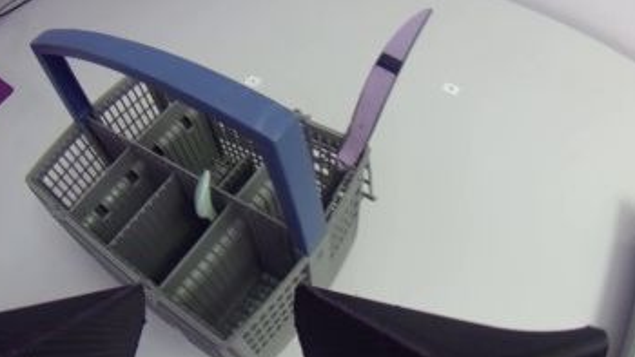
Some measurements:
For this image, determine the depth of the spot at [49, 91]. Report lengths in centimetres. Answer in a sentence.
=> The depth of the spot at [49, 91] is 51.8 centimetres.
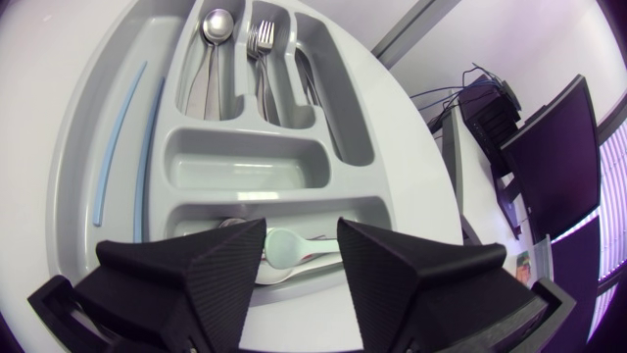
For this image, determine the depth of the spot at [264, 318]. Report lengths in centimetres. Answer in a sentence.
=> The depth of the spot at [264, 318] is 14.0 centimetres.
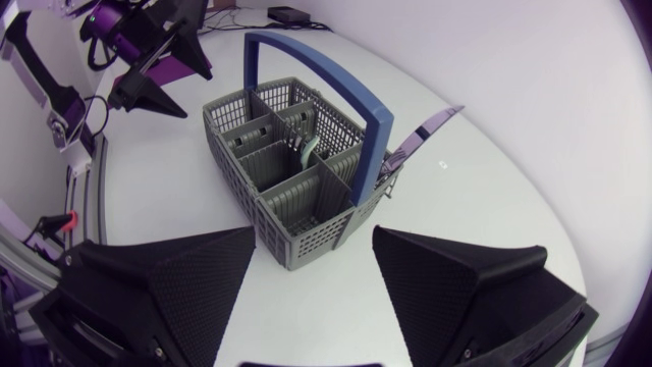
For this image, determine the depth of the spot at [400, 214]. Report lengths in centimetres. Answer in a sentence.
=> The depth of the spot at [400, 214] is 34.2 centimetres.
